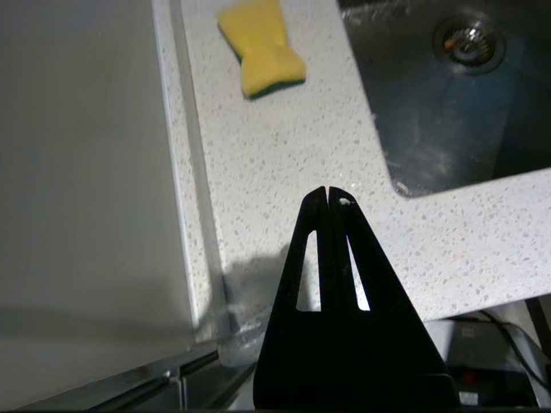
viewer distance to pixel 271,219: 31.8 centimeters.
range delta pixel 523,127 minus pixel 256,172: 20.7 centimeters.
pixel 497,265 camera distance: 28.8 centimeters.
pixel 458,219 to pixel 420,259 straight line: 4.7 centimeters.
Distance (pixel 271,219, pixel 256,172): 4.5 centimeters.
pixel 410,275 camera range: 29.2 centimeters.
